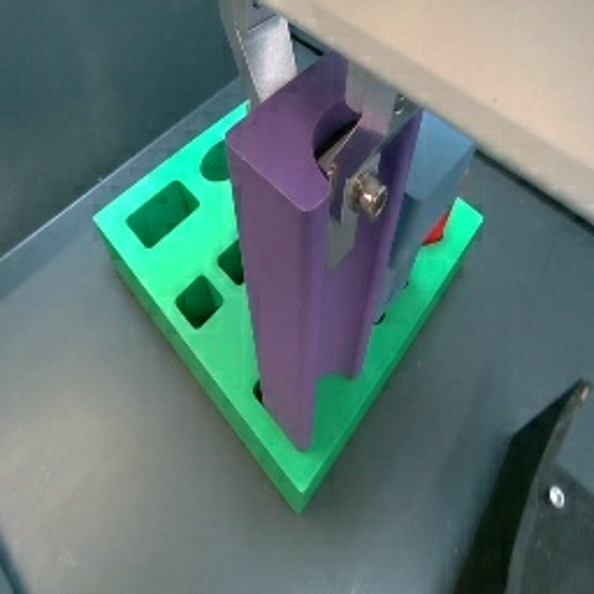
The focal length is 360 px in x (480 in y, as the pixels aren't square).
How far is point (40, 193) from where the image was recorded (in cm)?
33.9

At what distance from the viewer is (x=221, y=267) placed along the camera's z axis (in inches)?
11.19

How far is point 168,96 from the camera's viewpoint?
0.403 metres

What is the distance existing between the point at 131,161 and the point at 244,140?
325 millimetres

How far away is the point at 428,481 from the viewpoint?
0.258 meters

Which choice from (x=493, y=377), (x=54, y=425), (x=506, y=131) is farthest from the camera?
(x=493, y=377)

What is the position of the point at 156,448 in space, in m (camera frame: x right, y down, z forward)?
(-0.097, 0.083, 0.262)

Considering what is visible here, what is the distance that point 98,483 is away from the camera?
251mm

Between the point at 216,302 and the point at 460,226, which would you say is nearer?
the point at 216,302

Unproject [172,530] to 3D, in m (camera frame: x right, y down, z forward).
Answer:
(-0.078, 0.117, 0.240)

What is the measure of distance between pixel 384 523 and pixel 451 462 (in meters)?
0.062

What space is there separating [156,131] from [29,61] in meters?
0.125

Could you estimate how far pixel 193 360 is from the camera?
25.4 cm

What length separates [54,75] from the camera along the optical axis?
319 millimetres

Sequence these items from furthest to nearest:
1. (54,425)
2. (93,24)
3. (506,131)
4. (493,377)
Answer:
(93,24), (493,377), (54,425), (506,131)

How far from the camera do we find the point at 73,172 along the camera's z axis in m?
0.355

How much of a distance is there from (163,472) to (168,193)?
17.0cm

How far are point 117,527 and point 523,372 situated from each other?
1.054 ft

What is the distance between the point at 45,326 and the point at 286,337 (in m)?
0.252

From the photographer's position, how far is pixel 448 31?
0.065 meters

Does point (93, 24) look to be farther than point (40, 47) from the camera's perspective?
Yes

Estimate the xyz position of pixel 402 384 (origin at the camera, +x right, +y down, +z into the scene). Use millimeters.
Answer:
(90, 52, 290)

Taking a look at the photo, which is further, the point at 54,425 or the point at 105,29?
the point at 105,29
